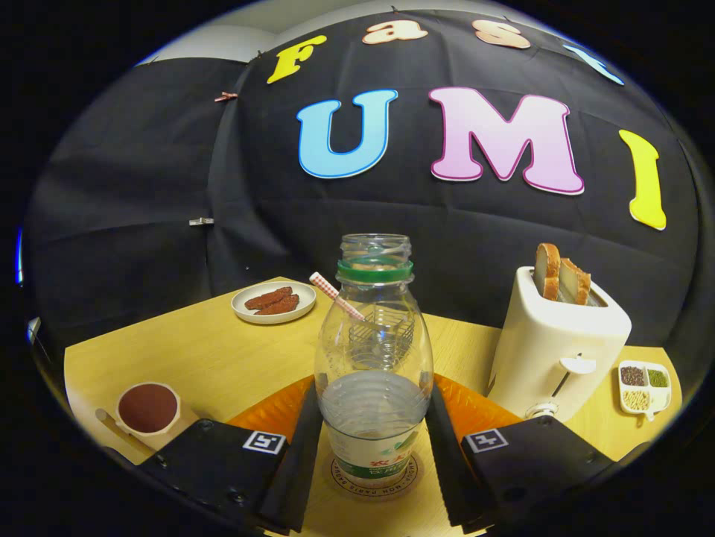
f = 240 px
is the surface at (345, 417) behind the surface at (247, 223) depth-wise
No.
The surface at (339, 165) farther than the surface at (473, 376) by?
About 33 centimetres.
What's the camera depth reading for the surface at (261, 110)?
About 74 centimetres.
